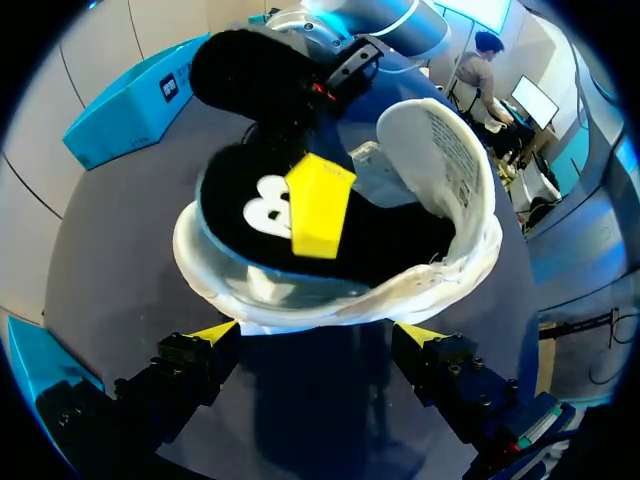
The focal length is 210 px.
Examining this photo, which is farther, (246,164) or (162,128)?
(162,128)

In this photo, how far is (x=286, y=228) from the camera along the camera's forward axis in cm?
8.6

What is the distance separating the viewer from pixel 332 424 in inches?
5.57

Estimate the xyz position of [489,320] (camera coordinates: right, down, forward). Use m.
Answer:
(0.206, 0.091, 0.180)

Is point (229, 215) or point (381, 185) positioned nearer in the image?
point (229, 215)

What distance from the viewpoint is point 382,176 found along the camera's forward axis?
0.399 feet

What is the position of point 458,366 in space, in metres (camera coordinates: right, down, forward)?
(0.053, 0.046, 0.057)

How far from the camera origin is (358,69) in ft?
0.29

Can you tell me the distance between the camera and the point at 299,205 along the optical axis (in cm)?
8.5

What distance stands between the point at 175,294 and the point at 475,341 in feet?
1.09

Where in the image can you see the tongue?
[440,151]

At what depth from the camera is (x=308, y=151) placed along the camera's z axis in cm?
8.2

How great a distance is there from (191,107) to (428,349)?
524 millimetres

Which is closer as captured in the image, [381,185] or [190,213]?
[190,213]

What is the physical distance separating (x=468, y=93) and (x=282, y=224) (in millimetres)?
2013

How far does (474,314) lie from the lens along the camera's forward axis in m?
0.18

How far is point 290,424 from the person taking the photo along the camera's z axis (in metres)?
0.14

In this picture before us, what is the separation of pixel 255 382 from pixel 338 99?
8.98 inches
